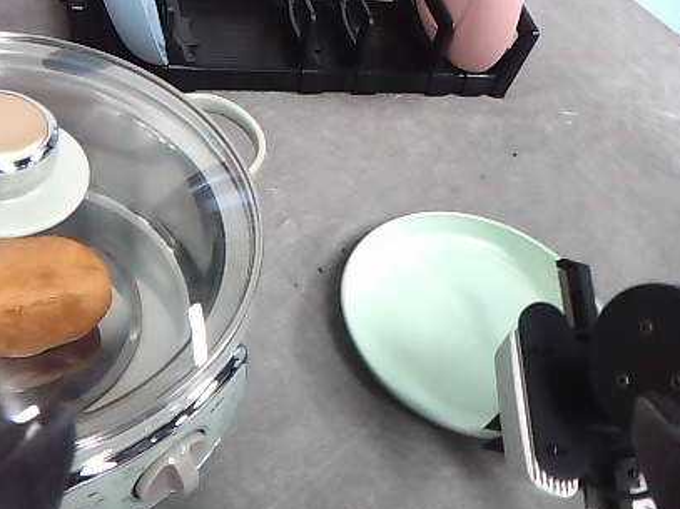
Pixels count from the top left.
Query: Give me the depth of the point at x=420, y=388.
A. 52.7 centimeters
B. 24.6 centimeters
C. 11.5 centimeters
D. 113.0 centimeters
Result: A
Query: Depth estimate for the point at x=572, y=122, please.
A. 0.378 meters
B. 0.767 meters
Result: B
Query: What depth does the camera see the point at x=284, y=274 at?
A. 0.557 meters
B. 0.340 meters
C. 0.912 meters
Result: A
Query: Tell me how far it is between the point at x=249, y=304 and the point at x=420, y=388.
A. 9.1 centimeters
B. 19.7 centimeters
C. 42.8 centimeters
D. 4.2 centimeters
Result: B
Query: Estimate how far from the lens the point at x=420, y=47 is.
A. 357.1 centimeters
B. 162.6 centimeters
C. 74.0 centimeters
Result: C
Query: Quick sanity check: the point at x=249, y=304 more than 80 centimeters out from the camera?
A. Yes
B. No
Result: B
